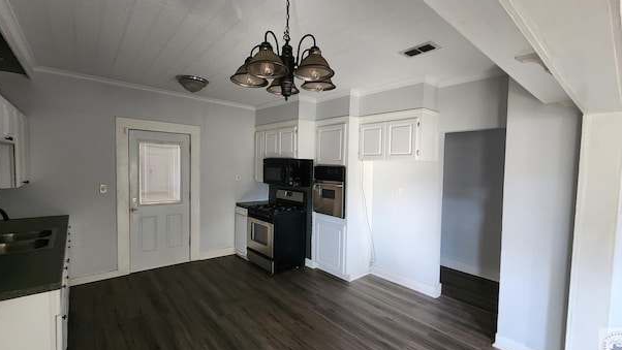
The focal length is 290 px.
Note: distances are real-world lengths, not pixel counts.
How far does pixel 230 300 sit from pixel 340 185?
1931 mm

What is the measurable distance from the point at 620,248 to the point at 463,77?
1947mm

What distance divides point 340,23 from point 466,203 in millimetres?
3360

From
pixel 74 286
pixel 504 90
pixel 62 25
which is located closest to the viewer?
pixel 62 25

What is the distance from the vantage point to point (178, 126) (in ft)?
13.6

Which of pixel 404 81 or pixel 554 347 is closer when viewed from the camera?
pixel 554 347

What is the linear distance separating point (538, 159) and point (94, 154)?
186 inches

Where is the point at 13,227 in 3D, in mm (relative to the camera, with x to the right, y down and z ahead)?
(-2859, 507, 2706)

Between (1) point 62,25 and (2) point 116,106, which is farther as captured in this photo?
(2) point 116,106

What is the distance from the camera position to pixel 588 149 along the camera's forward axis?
2.01 m

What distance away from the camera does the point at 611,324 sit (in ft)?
6.70

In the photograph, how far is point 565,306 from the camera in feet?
7.32

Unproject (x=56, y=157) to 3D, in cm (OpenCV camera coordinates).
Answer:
(-300, -21, 332)

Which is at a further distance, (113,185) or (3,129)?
(113,185)

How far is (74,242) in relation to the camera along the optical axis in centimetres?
345

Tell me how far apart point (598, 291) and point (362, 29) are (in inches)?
97.6

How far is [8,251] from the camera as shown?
2.27 m

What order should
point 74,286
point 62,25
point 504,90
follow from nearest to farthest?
point 62,25 → point 504,90 → point 74,286

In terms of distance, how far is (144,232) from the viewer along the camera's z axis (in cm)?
396

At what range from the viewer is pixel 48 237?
240 centimetres

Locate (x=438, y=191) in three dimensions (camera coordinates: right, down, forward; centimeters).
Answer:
(152, 20, 342)

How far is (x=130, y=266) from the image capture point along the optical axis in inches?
152

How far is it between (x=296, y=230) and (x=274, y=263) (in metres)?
0.57
